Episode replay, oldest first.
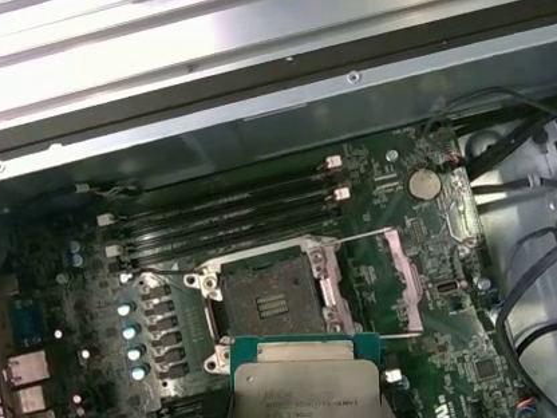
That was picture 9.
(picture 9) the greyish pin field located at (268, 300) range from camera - 33.8 centimeters
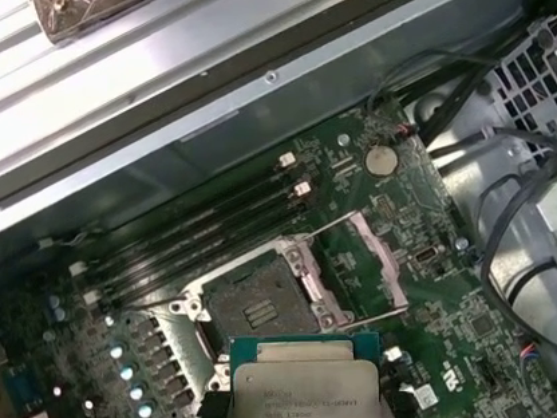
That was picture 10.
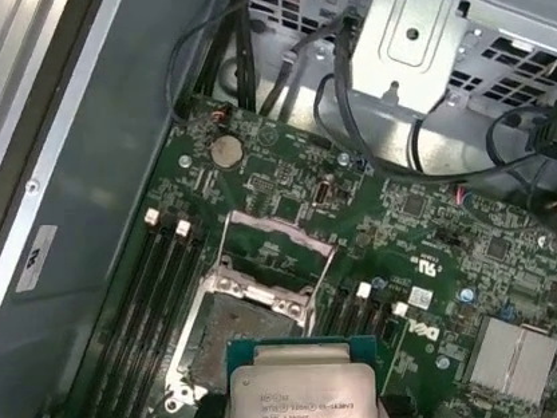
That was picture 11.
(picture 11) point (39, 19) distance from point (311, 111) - 20.3 centimeters
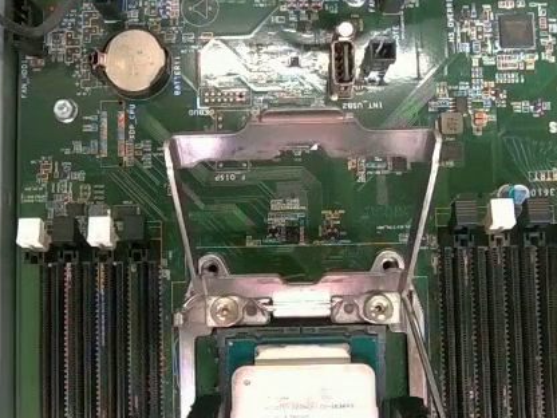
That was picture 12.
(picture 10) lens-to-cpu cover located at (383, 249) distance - 34.0 centimeters
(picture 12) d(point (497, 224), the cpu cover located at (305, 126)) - 7.0 centimeters
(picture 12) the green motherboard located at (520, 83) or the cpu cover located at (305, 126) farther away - The green motherboard
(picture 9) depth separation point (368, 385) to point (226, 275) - 18.4 centimeters
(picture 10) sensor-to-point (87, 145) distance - 19.8 centimeters
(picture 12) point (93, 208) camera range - 16.8 centimeters
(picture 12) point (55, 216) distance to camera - 15.2 centimeters
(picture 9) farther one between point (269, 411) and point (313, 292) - Point (313, 292)
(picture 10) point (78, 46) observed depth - 38.0 centimeters
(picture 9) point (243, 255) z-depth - 34.2 centimeters
